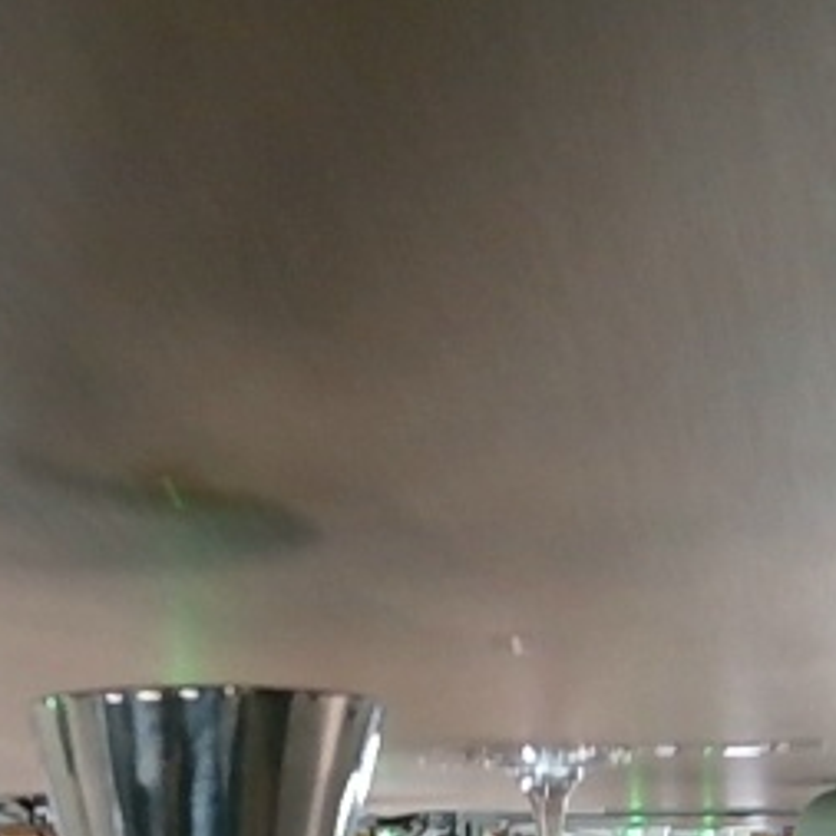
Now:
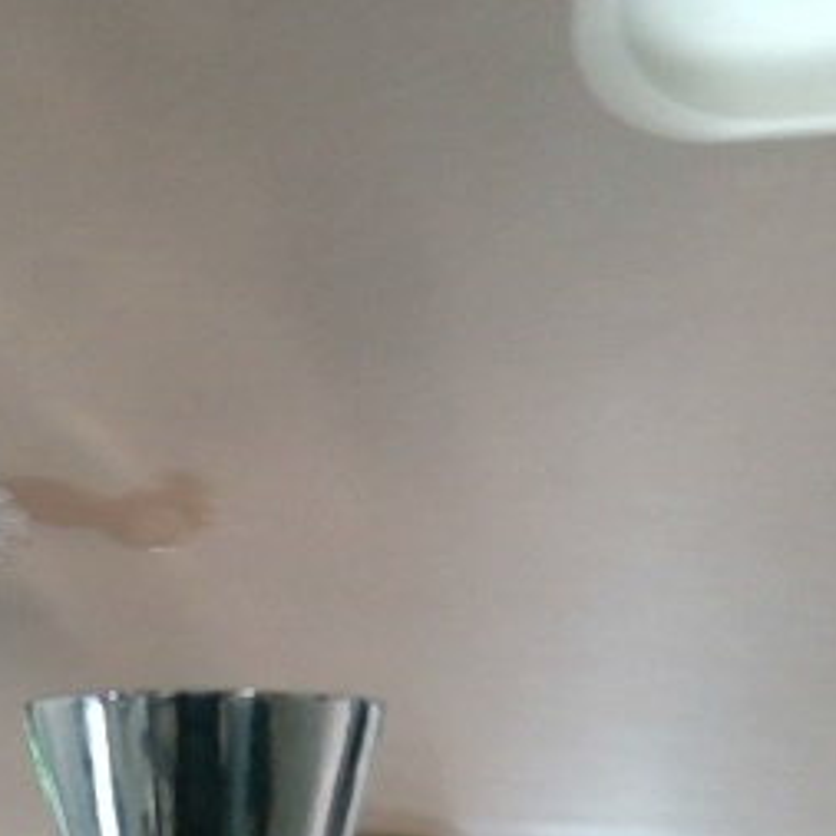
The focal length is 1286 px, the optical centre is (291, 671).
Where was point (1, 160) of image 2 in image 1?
[744, 712]
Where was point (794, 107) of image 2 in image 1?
out of view
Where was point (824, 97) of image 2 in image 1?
out of view
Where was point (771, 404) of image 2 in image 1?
out of view
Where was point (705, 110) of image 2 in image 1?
out of view
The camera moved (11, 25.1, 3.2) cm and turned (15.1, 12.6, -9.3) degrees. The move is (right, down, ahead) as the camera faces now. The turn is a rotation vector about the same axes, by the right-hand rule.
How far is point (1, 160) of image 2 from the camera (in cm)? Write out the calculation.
In image 1: (744, 712)
Lens distortion: small
Without the rotation = (744, 712) rotated by (-15.1, -12.6, 9.3) degrees = (419, 1102)
Disparity in y = 1102 − 160 = 942 px
Pixels from centre = 1102 − 671 = 431 px
Depth = (focal length × move down − pixels from centre × move ahead) ÷ disparity = (1286 × 25.1 − 431 × 3.2) ÷ 942 = (32278.6 − 1379.2) ÷ 942 = 30899.4 ÷ 942 = 32.8 cm
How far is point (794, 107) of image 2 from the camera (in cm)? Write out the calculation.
In image 1: out of view, so can't triangulate
Depth ≈ 28.3 cm
